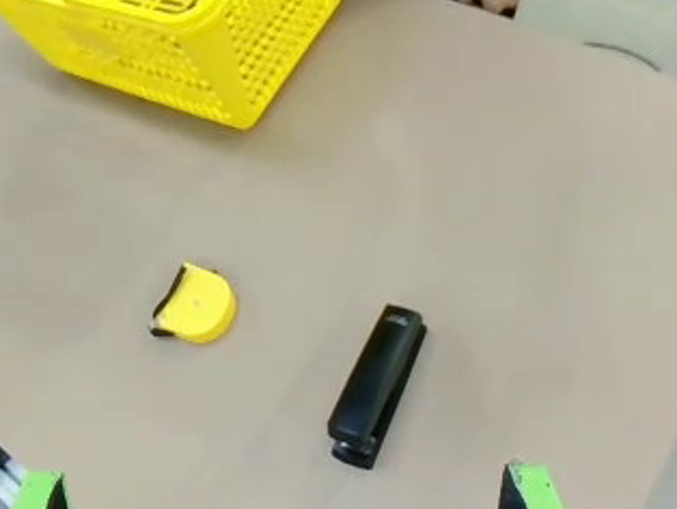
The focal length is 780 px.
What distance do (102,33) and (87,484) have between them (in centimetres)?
38.3

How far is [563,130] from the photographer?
2.181 ft

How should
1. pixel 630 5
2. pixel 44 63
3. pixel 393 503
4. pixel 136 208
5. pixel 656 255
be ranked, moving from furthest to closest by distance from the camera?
pixel 630 5 → pixel 44 63 → pixel 136 208 → pixel 656 255 → pixel 393 503

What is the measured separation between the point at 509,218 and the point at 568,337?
11.4 cm

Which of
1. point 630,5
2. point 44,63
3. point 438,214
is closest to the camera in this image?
point 438,214

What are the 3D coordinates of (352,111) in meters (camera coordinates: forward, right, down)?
(0.716, 0.014, -0.132)

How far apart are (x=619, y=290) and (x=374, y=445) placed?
22.8 centimetres

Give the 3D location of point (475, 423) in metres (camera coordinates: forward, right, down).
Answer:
(0.560, 0.101, 0.124)

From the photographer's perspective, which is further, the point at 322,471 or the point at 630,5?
the point at 630,5

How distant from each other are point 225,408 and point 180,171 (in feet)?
0.790

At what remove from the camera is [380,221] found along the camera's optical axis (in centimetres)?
65.6

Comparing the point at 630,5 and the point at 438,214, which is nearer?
the point at 438,214

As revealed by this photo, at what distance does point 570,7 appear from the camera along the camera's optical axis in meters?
1.934

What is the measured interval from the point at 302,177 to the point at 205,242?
103 millimetres

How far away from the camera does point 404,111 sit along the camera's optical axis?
706 mm

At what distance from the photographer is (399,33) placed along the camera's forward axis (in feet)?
2.467

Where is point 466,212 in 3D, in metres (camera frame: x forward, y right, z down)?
(0.645, 0.107, -0.035)

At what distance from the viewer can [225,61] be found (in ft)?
2.024

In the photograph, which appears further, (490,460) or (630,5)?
(630,5)

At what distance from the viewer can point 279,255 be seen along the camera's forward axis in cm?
65.8

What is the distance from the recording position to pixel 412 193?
0.662 metres

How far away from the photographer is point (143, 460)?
1.942 ft

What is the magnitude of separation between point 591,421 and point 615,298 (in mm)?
101
